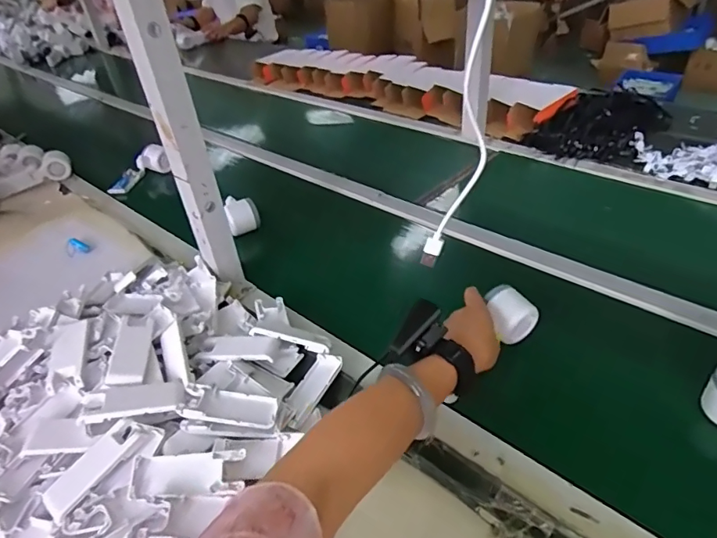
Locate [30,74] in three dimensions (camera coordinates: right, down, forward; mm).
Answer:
(-1414, -839, 2088)

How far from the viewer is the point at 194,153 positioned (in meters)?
0.636

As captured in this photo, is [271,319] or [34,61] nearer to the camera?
[271,319]

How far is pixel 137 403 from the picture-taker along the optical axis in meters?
0.520

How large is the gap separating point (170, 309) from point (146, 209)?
585 millimetres

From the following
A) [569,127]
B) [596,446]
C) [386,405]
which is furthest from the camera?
[569,127]

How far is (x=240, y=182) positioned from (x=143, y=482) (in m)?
0.576

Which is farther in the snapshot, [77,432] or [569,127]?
[569,127]

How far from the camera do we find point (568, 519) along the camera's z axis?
0.449 metres

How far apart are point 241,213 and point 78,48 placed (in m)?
1.939

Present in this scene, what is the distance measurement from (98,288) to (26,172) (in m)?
0.562

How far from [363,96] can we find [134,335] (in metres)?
1.067

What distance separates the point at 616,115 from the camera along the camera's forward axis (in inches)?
45.25

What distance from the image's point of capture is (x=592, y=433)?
0.746 metres

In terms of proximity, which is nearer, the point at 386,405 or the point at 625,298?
the point at 386,405

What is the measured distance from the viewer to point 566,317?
780 millimetres

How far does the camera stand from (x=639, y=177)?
3.032 ft

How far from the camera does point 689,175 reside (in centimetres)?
90.5

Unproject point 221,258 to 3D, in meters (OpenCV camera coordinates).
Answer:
(-0.203, -0.016, 0.717)

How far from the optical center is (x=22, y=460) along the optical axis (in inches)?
19.34

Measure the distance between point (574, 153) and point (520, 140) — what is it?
123mm

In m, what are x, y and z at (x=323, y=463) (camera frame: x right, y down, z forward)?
(-0.026, 0.141, 0.351)

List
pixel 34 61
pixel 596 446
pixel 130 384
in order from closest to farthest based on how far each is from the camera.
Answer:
pixel 130 384 < pixel 596 446 < pixel 34 61
